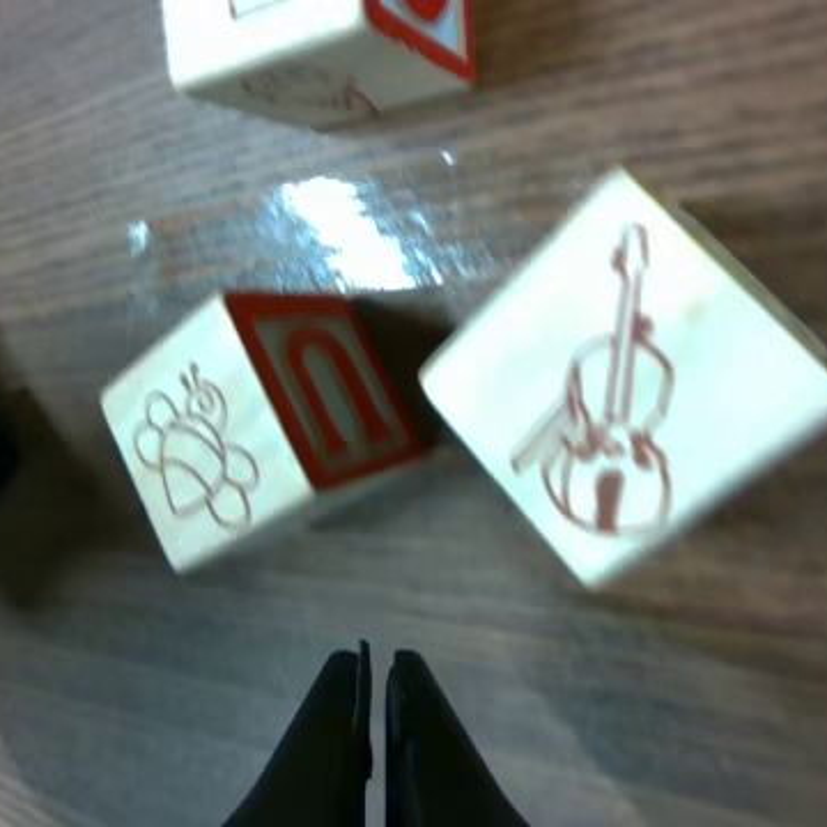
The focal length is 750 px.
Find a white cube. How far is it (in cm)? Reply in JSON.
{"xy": [304, 60], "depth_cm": 8.7}
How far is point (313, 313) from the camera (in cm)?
11.0
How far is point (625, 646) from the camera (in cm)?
10.4
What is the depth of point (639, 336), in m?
0.069
